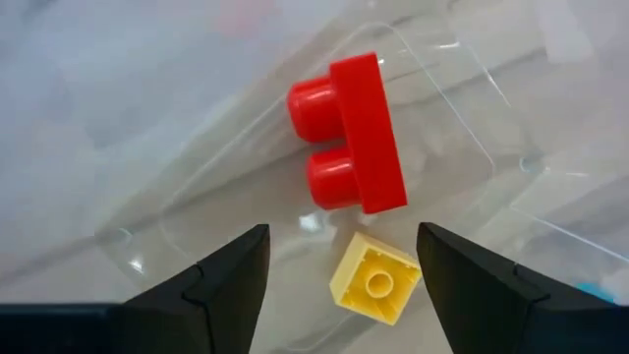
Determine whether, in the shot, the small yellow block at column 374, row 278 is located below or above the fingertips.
Below
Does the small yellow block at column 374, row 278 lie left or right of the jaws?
Right
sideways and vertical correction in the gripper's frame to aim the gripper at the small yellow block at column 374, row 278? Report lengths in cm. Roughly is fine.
2 cm to the right and 5 cm down
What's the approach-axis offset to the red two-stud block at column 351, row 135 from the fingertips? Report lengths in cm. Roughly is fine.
Roughly 3 cm
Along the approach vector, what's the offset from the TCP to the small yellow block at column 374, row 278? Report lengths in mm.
Roughly 38 mm
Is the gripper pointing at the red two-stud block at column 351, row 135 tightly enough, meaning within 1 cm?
Nope
